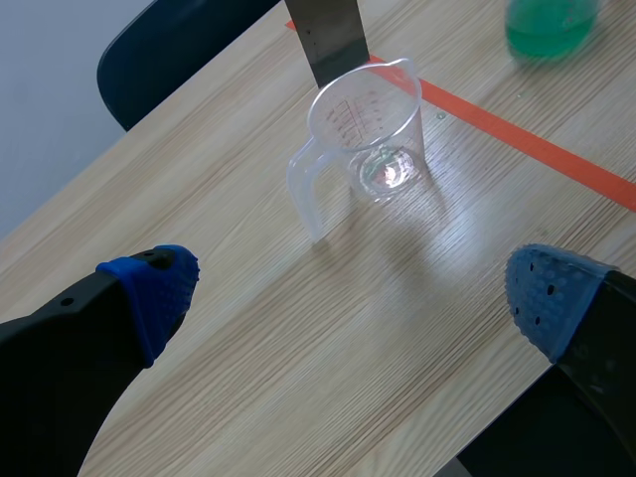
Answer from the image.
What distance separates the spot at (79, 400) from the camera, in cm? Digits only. 7.4
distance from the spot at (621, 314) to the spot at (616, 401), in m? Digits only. 0.018
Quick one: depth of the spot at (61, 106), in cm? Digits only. 77.0
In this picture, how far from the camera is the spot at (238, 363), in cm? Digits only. 34.0
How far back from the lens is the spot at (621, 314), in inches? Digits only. 3.0
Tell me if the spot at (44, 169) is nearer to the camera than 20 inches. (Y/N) N
